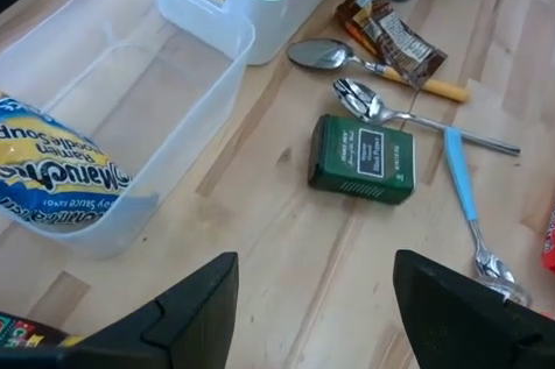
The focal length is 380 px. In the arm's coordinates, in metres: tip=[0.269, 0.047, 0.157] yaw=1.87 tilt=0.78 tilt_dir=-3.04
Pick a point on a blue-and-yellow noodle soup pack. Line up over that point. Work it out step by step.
Blue-and-yellow noodle soup pack: at (12, 162)
Where the gripper would land: (251, 325)
Error right in the image ≈ -0.132 m
Error up in the image ≈ 0.065 m
Image right, in the arm's axes = (cos(yaw), sin(yaw)) = (cos(1.87), sin(1.87)) = (-0.295, 0.956)
Image up, in the arm's axes = (-sin(yaw), cos(yaw)) = (-0.956, -0.295)
Move = error right · image right + error up · image up = -0.132 · (-0.295, 0.956) + 0.065 · (-0.956, -0.295) = (-0.023, -0.145) m
Target = tip + move = (0.269, 0.047) + (-0.023, -0.145) = (0.246, -0.098) m
Distance to move = √((-0.023)² + (-0.145)²) = 0.147 m
Lined up already (within 0.02 m)? 0.147 ≥ 0.02, so no
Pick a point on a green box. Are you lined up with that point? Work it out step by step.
Green box: at (365, 160)
Where the gripper would land: (251, 325)
Error right in the image ≈ 0.084 m
Error up in the image ≈ 0.125 m
Image right, in the arm's axes = (cos(yaw), sin(yaw)) = (cos(1.87), sin(1.87)) = (-0.295, 0.956)
Image up, in the arm's axes = (-sin(yaw), cos(yaw)) = (-0.956, -0.295)
Move = error right · image right + error up · image up = 0.084 · (-0.295, 0.956) + 0.125 · (-0.956, -0.295) = (-0.144, 0.043) m
Target = tip + move = (0.269, 0.047) + (-0.144, 0.043) = (0.125, 0.090) m
Distance to move = √((-0.144)² + 0.043²) = 0.150 m
Lined up (within 0.02 m)? 0.150 ≥ 0.02, so no
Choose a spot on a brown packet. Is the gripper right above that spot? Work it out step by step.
Brown packet: at (397, 40)
Where the gripper would land: (251, 325)
Error right in the image ≈ 0.141 m
Error up in the image ≈ 0.286 m
Image right, in the arm's axes = (cos(yaw), sin(yaw)) = (cos(1.87), sin(1.87)) = (-0.295, 0.956)
Image up, in the arm's axes = (-sin(yaw), cos(yaw)) = (-0.956, -0.295)
Move = error right · image right + error up · image up = 0.141 · (-0.295, 0.956) + 0.286 · (-0.956, -0.295) = (-0.315, 0.050) m
Target = tip + move = (0.269, 0.047) + (-0.315, 0.050) = (-0.046, 0.097) m
Distance to move = √((-0.315)² + 0.050²) = 0.319 m
Lined up (within 0.02 m)? 0.319 ≥ 0.02, so no
